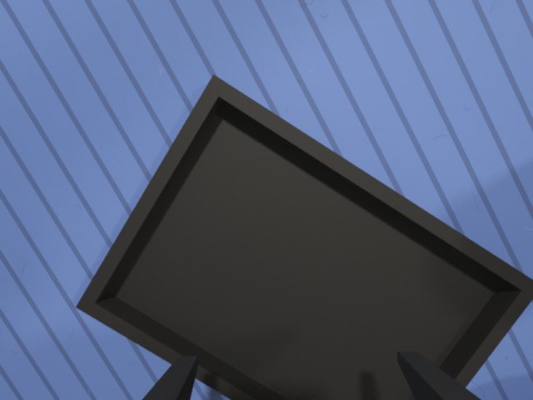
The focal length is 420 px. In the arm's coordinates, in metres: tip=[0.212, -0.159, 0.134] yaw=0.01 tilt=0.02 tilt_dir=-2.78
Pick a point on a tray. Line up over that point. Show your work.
Tray: pixel (295, 267)
Spot straight below the gripper: (290, 290)
Offset right in the image ≈ 0.002 m
Offset up in the image ≈ 0.012 m
Image right, in the arm's axes = (cos(yaw), sin(yaw)) = (cos(0.01), sin(0.01)) = (1.000, 0.010)
Image up, in the arm's axes = (-sin(yaw), cos(yaw)) = (-0.010, 1.000)
Move = offset right · image right + offset up · image up = 0.002 · (1.000, 0.010) + 0.012 · (-0.010, 1.000) = (0.002, 0.012) m
New position = tip + move = (0.212, -0.159) + (0.002, 0.012) = (0.214, -0.147) m
Length of the move = √(0.002² + 0.012²) = 0.012 m
Lined up to begin with (within 0.02 m)? 0.012 < 0.02, so yes
